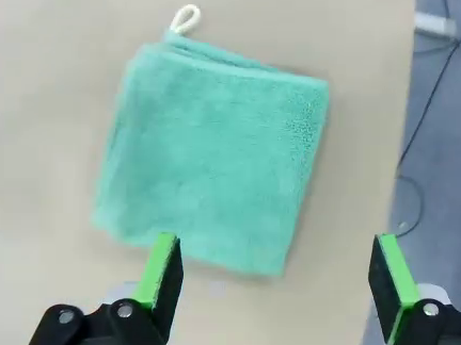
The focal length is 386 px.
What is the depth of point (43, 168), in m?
0.334
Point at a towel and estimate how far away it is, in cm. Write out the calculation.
Pixel: (215, 156)
Opposite edges: (116, 111), (312, 166)
Span in the image = √((312 - 116)² + (166 - 111)²) = 204 px
Real span ≈ 17.4 cm
Distance = focal length · real span / span in the image = 386 · 17.4 / 204 = 32.9 cm
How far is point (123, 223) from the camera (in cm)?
28.9
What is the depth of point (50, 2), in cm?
33.9
